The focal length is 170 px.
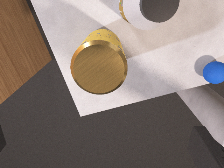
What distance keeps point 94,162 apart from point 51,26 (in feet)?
4.977

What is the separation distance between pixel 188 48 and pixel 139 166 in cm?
153.4

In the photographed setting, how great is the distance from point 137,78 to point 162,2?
0.661 ft

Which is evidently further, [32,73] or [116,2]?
[32,73]

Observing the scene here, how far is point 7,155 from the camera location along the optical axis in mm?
1528

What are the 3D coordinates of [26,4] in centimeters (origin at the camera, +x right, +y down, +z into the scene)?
(-51.2, -47.9, 104.6)

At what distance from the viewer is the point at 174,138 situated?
58.33 inches

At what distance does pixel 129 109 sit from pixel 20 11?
37.88 inches

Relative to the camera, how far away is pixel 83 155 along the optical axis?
5.061 feet

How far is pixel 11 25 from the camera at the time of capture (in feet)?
2.741

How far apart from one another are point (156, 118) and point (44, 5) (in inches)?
50.32

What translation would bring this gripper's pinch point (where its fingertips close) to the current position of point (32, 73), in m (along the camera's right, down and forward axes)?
(-0.401, -0.081, 0.800)

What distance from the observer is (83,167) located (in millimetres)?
1599

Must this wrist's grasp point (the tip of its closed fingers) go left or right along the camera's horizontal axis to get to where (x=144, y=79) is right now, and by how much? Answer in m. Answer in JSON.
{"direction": "right", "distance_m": 0.071}

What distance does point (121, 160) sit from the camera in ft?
5.149

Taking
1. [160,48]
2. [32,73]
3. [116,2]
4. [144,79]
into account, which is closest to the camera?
[116,2]

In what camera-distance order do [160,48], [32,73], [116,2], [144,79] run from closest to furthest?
[116,2], [160,48], [144,79], [32,73]

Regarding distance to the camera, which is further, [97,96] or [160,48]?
[97,96]

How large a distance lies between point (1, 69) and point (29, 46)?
294mm

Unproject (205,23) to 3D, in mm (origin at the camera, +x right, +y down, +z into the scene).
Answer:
(159, -103, 295)

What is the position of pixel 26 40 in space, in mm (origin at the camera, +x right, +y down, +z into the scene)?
(-457, -232, 928)

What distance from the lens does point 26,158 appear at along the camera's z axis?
1547 millimetres

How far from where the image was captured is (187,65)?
1.064ft

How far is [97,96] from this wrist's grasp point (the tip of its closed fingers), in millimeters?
248

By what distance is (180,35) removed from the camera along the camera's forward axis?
0.994 feet

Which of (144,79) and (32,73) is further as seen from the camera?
(32,73)
